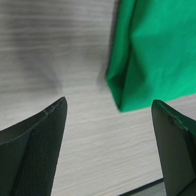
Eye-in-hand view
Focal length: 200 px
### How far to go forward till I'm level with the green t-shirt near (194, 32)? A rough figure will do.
54 mm.

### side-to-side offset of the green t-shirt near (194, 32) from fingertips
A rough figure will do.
Right: 72 mm.

